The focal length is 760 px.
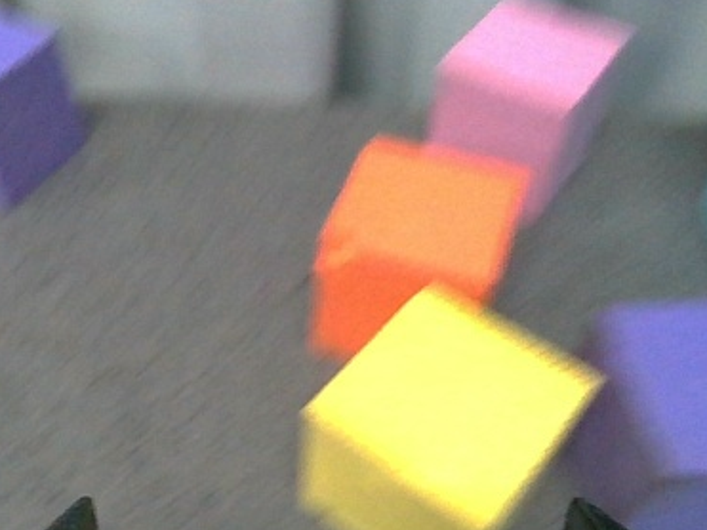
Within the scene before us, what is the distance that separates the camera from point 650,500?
0.213 m

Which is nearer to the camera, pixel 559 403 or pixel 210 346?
pixel 559 403

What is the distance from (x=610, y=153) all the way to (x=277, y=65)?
0.170 metres

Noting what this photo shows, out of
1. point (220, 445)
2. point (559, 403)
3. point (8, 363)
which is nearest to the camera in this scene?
point (559, 403)

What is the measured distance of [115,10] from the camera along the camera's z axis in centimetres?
38.7

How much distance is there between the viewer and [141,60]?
1.331ft

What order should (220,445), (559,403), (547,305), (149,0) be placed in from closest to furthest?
(559,403) < (220,445) < (547,305) < (149,0)

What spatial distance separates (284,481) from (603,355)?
0.361 feet

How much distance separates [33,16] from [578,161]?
286mm

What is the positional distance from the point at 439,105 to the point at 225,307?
12.8 centimetres

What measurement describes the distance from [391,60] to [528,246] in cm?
14.5

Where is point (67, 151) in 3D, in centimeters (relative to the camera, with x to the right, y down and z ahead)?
(-14.2, -5.7, 37.1)

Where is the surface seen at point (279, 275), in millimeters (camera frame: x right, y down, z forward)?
(-32, 5, 322)

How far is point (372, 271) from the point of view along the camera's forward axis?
250mm

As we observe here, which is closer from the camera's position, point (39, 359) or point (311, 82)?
point (39, 359)

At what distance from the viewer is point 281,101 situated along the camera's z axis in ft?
1.335

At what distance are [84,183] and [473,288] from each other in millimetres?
210

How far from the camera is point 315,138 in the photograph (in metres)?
0.386

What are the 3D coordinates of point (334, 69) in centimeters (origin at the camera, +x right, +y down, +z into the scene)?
(-1.2, -10.9, 44.3)

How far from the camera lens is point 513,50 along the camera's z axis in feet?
1.077

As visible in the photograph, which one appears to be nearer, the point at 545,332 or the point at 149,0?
the point at 545,332

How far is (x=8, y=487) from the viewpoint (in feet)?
0.818

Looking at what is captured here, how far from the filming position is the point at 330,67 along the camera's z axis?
421 millimetres
